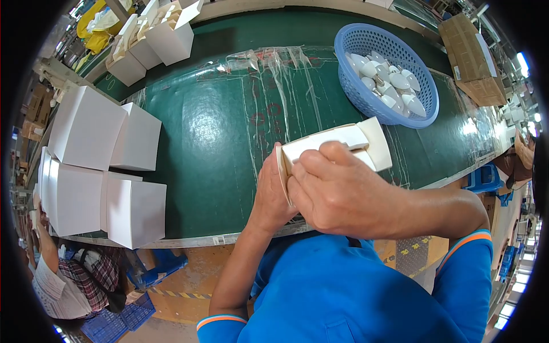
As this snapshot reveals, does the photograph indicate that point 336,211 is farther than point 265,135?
No

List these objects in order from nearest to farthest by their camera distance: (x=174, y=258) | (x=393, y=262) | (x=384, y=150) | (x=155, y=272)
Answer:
(x=384, y=150) < (x=155, y=272) < (x=174, y=258) < (x=393, y=262)

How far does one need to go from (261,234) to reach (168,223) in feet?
0.698

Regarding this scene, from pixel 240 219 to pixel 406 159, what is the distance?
404 mm

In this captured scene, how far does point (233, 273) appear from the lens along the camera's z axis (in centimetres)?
26.3

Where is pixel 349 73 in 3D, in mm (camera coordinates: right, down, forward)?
(123, -178, 250)

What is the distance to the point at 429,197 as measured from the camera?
13.6 cm

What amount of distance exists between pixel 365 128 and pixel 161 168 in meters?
0.392

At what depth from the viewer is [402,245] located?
1091 mm

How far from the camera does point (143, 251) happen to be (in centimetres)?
101.5

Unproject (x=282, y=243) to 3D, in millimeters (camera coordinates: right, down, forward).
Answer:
(7, 160, 389)

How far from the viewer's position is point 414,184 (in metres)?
0.347

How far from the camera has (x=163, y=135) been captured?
0.326 meters

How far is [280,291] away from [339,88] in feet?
1.390

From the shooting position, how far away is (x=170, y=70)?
354mm

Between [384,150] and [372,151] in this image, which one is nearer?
[384,150]

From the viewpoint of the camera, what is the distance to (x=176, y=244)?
1.000ft

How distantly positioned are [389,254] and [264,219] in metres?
1.313

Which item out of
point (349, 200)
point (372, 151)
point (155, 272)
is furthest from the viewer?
point (155, 272)

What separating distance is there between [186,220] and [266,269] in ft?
0.663

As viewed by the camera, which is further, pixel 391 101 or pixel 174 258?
pixel 174 258

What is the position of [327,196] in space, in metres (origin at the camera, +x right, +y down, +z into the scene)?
(0.039, 0.018, 0.139)

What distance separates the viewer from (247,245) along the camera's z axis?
0.273m
